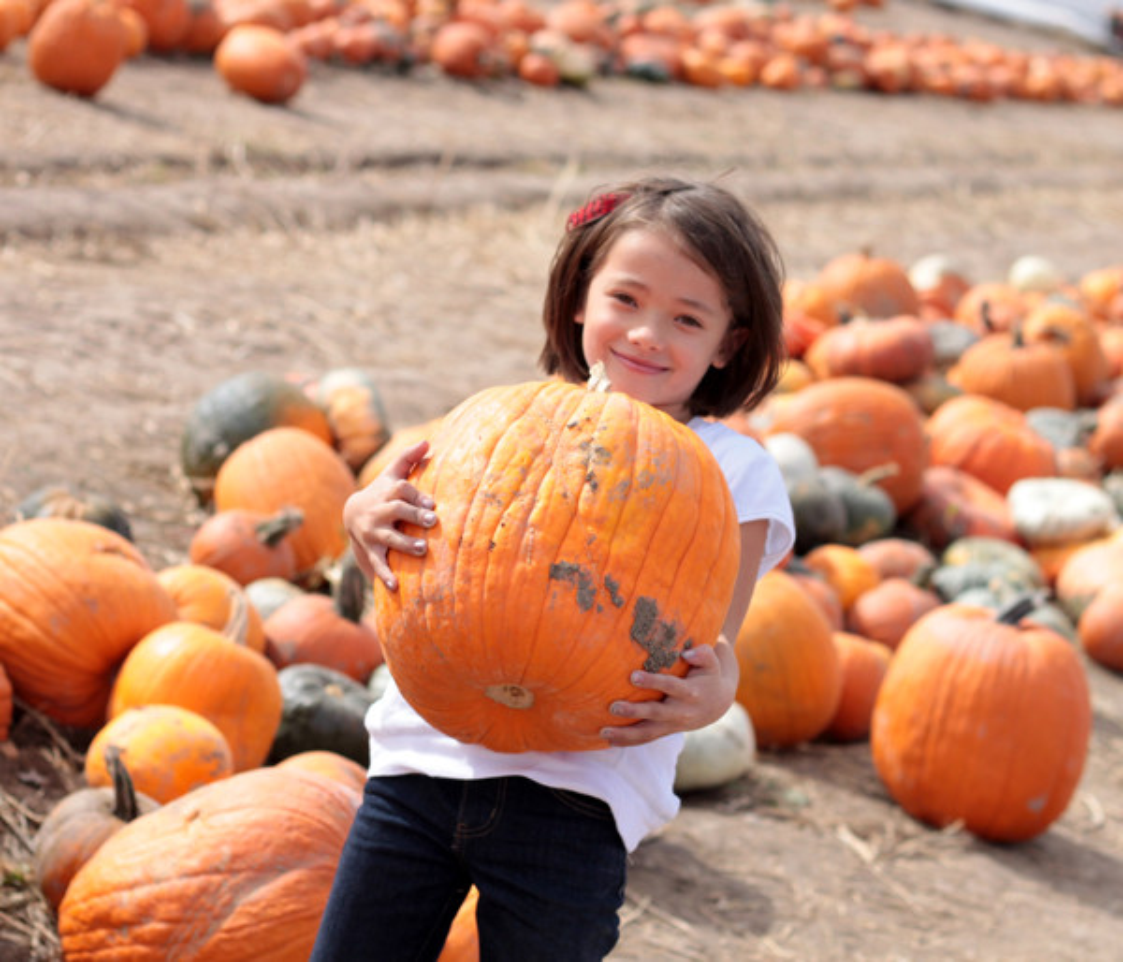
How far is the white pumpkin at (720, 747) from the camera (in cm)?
486.3
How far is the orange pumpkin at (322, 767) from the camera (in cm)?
371.8
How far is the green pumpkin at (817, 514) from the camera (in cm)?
673.6
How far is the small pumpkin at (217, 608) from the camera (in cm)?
459.4
